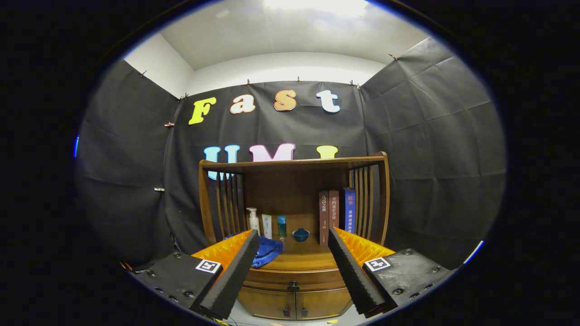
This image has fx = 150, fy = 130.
When the blue cloth at 267,251 and the small blue bowl at 300,234 are compared by distance to the camera, the closer is the blue cloth.
Along the camera's viewing axis, the spot at pixel 199,75 is 1252 mm out.
By my estimate, the spot at pixel 306,152 is 1096 mm from the camera.
Along the camera's viewing axis, the spot at pixel 338,219 is 523 mm out.
Given the spot at pixel 378,98 and the drawer at 293,276, the farther one from the lens is the spot at pixel 378,98.
